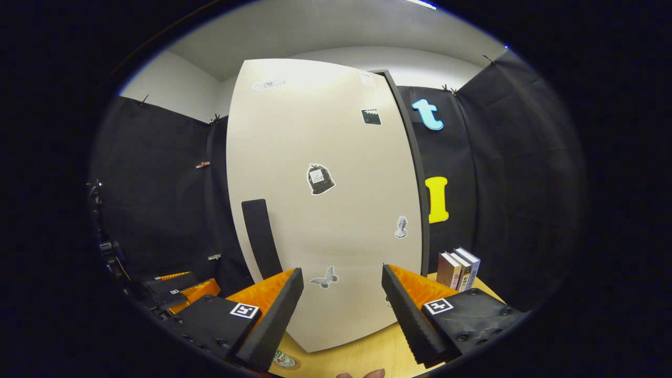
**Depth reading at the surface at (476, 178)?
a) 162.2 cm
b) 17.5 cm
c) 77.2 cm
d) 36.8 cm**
c

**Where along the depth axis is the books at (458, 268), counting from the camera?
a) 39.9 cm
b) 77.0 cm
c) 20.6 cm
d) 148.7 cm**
a

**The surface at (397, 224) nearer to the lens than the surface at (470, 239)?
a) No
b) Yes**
b

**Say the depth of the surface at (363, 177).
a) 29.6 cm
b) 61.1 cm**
a

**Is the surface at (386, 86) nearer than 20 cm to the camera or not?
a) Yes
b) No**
b

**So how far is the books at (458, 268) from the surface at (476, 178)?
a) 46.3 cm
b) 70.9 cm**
b

